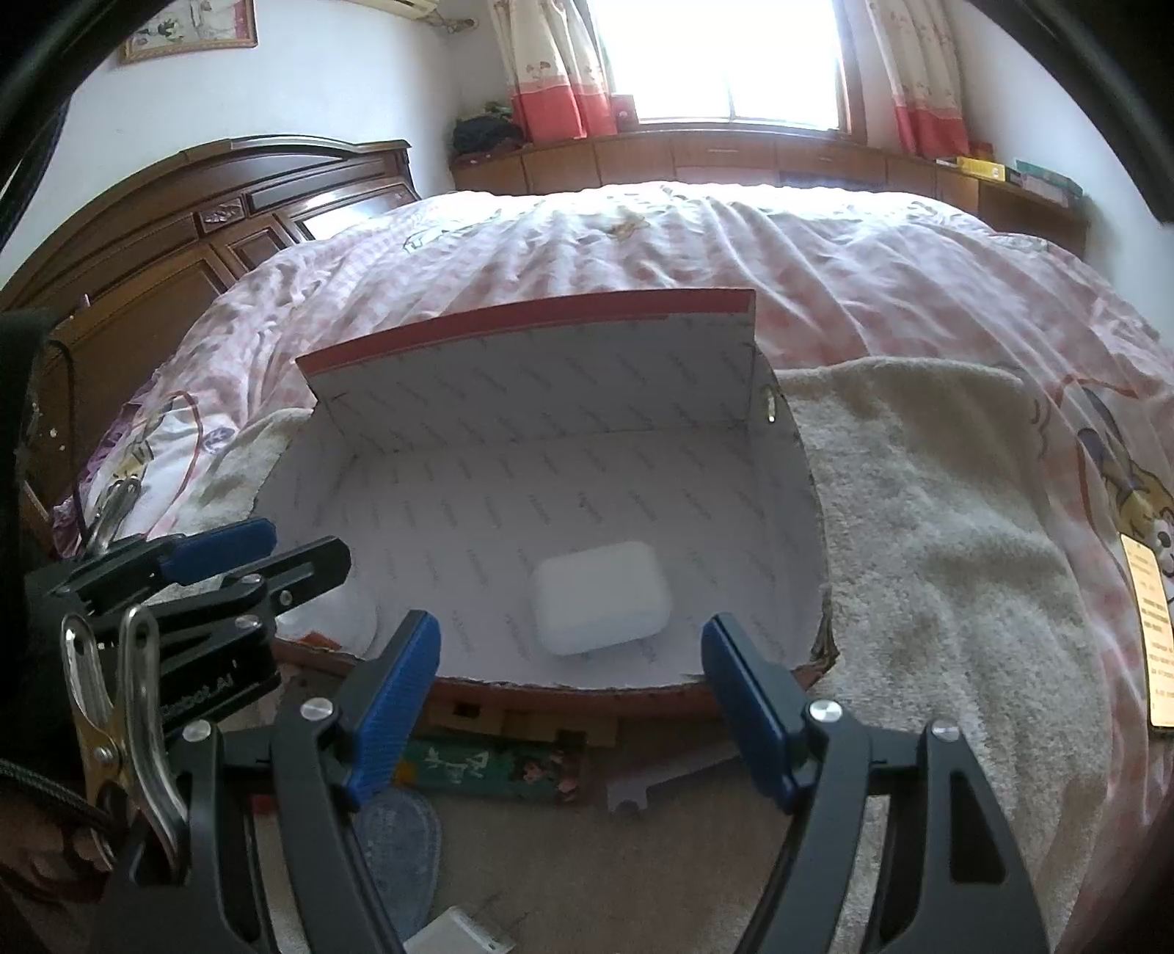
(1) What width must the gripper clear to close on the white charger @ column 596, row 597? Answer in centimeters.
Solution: It's about 5.5 centimeters across.
